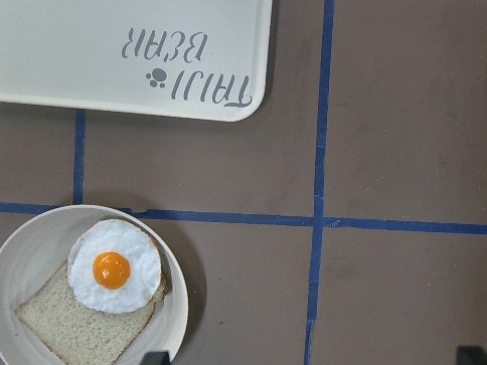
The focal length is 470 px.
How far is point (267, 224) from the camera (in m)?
0.475
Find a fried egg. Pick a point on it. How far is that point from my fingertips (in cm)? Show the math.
Where the fingertips would meet: at (311, 361), depth: about 16.0 cm
Fried egg: at (114, 259), depth: about 44.5 cm
Ahead = object depth - fingertip depth = 44.5 - 16.0 = 28.5 cm
Right of the fingertips: about -16.9 cm
Down from the fingertips: about 1.0 cm
Distance = sqrt(ahead^2 + right^2 + down^2) = sqrt(28.5^2 + (-16.9)^2 + 1.0^2) = 33.1 cm
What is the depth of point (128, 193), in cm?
47.2
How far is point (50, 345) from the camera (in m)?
0.460
